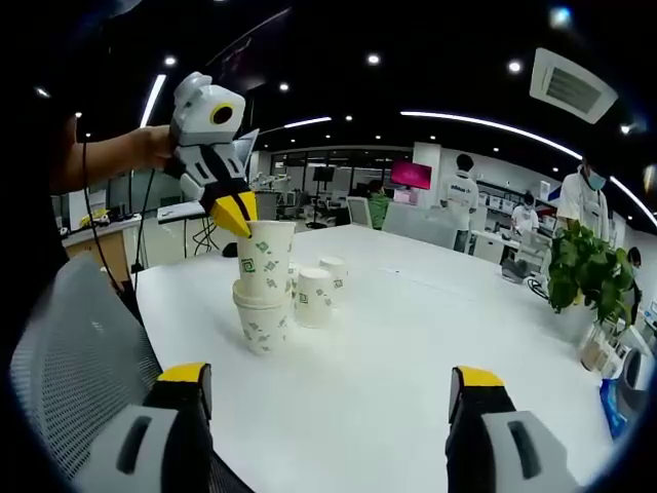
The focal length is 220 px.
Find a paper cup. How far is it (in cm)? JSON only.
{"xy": [263, 254], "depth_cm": 21.3}
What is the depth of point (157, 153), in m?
0.18
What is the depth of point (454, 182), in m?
1.95
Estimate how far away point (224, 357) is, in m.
0.25
